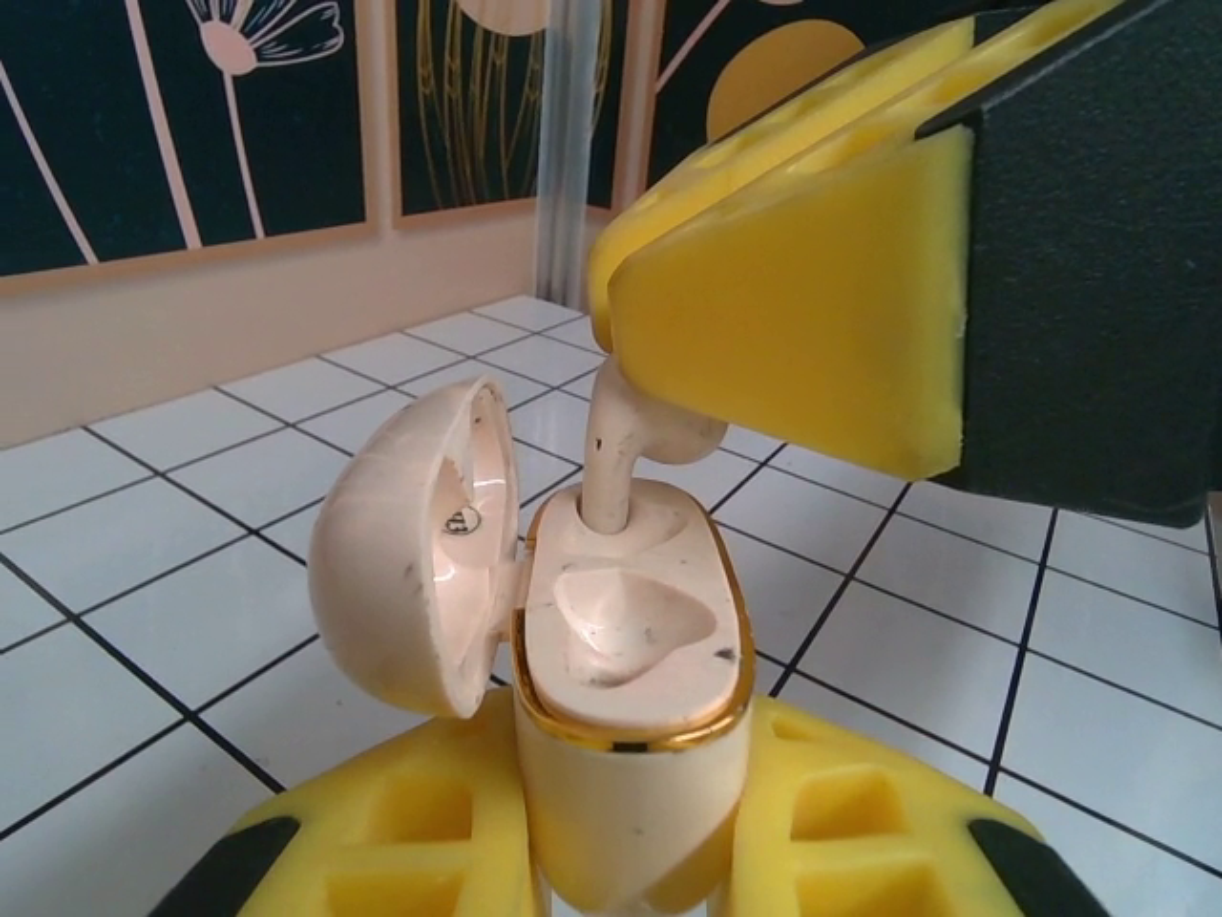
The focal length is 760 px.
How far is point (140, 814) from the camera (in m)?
0.284
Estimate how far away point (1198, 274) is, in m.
0.071
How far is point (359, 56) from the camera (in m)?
0.624
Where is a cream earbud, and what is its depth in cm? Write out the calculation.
Position in the image: (615, 449)
Edges: (591, 526), (660, 404)
Span in pixels = √((660 - 591)² + (526 - 404)²) = 140 px
True span ≈ 1.7 cm
Distance from the camera = focal length × true span / span in pixels = 760 × 1.7 / 140 = 9.2 cm
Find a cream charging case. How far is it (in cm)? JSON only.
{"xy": [631, 755], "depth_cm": 5.8}
